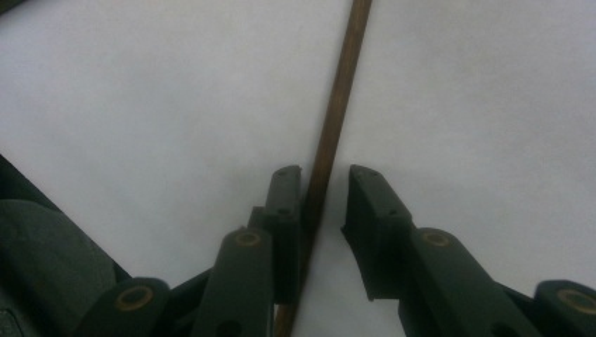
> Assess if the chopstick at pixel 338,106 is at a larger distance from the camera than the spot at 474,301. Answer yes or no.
Yes
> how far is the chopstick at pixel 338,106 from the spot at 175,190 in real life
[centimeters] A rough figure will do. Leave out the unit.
7
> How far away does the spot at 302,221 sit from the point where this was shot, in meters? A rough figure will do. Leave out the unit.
0.11
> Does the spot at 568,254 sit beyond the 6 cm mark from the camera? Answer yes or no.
Yes
